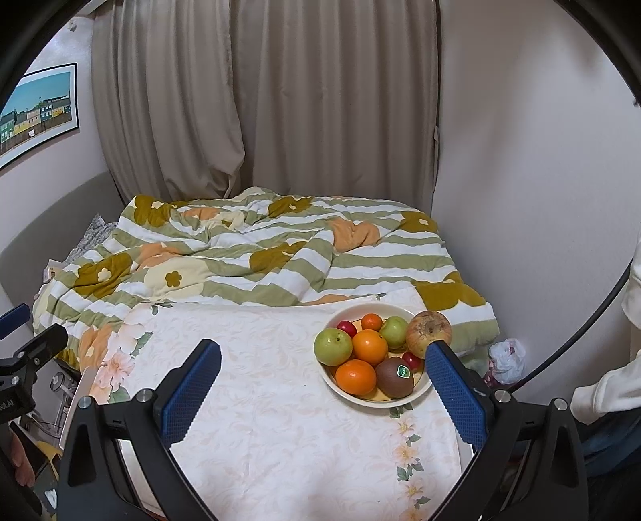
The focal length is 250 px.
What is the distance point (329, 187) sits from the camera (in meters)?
1.439

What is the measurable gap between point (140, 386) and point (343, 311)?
39.9 cm

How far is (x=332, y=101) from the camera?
107.9 centimetres

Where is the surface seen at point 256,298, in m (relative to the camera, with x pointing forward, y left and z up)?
(0.661, 0.178, -0.068)

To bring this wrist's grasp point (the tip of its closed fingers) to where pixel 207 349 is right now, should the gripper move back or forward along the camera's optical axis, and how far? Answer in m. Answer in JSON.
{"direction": "back", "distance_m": 0.032}

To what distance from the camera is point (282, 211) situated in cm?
120.4

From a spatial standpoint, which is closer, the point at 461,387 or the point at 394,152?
the point at 461,387

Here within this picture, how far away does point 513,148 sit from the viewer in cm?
57.3

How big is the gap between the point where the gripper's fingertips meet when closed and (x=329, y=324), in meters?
0.278

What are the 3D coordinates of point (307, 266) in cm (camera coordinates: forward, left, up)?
(78.5, 4.2, 2.5)

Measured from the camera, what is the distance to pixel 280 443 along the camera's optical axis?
274mm

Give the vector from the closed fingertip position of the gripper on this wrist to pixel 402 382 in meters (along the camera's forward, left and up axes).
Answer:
(0.173, -0.111, -0.112)

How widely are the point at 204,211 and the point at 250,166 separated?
1.394ft

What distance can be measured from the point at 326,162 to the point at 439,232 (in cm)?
76.3

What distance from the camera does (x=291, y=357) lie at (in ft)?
1.273

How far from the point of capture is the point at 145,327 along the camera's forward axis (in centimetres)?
42.0

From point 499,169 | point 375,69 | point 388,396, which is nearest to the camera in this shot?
point 388,396

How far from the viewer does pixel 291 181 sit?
144.6 centimetres

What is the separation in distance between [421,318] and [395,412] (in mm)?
144

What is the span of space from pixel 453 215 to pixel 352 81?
890 millimetres

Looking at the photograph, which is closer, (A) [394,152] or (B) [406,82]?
(B) [406,82]

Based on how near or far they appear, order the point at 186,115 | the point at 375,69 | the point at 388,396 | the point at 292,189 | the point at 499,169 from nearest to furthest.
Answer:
the point at 388,396 < the point at 499,169 < the point at 375,69 < the point at 186,115 < the point at 292,189

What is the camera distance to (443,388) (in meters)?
0.089

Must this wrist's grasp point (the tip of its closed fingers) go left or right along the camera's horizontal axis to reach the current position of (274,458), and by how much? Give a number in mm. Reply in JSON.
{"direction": "left", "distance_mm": 63}

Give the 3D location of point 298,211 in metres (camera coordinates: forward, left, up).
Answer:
(1.196, 0.113, 0.310)

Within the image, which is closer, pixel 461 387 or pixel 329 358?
pixel 461 387

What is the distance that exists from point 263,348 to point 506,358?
2.475ft
